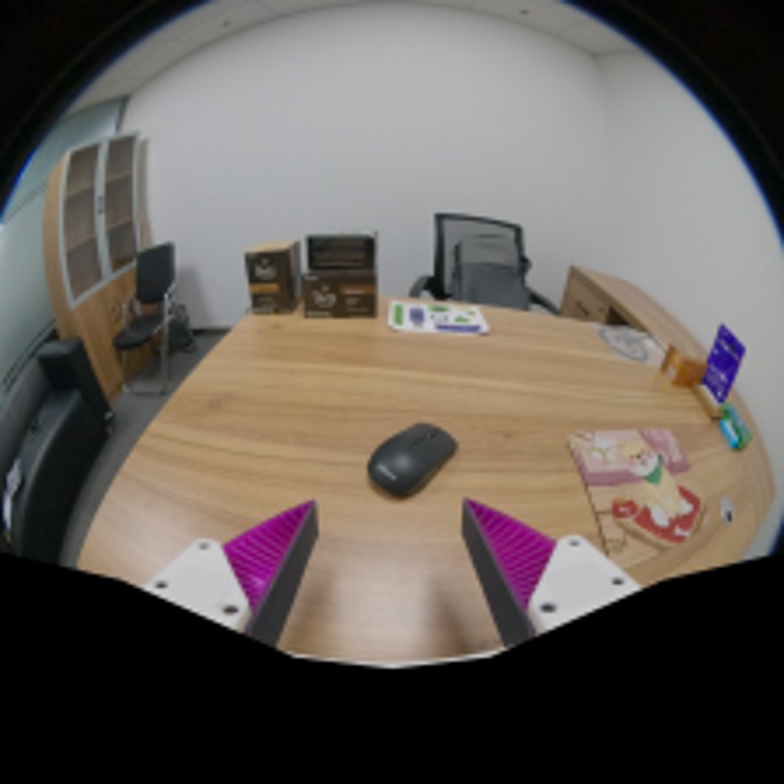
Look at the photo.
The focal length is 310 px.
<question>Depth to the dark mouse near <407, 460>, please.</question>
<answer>29.6 centimetres.</answer>
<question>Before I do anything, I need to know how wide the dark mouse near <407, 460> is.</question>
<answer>5.4 centimetres.</answer>
